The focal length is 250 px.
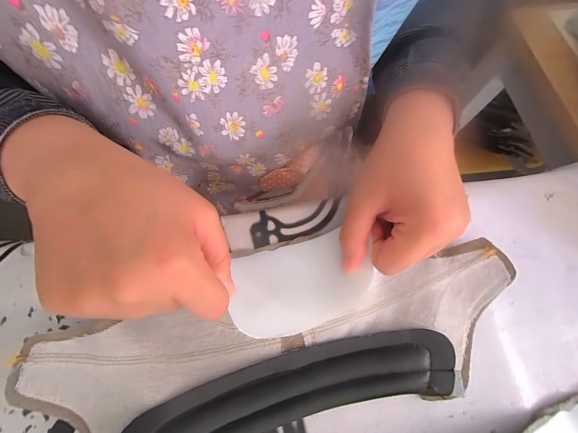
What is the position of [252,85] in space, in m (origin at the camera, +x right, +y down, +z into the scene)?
(-0.027, -0.098, 0.187)

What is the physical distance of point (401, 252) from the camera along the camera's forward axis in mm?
159

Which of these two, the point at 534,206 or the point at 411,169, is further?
the point at 534,206

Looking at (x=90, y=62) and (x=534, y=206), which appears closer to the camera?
(x=90, y=62)

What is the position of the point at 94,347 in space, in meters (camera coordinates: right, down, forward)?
(-0.134, 0.090, 0.173)

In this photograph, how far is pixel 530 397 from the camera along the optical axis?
0.188 meters

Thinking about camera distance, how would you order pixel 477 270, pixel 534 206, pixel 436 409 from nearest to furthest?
1. pixel 436 409
2. pixel 477 270
3. pixel 534 206

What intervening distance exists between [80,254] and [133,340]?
0.094m

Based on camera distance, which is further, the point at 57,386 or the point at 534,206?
the point at 534,206

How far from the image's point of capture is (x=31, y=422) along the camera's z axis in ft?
0.598

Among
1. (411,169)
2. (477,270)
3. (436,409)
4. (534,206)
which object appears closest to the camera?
(411,169)

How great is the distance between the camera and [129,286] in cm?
11.3

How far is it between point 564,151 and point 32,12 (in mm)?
479

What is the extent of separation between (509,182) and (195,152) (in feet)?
0.981

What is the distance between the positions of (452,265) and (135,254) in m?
0.230

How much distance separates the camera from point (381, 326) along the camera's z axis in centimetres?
19.9

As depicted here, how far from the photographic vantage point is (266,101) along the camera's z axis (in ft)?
0.648

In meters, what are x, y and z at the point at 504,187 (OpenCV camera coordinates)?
(0.209, -0.028, 0.243)

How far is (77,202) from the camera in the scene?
0.121 meters

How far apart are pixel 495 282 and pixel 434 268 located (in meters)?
0.044

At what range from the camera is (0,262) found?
0.706ft

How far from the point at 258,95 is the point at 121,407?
235 millimetres

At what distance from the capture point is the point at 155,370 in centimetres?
17.3
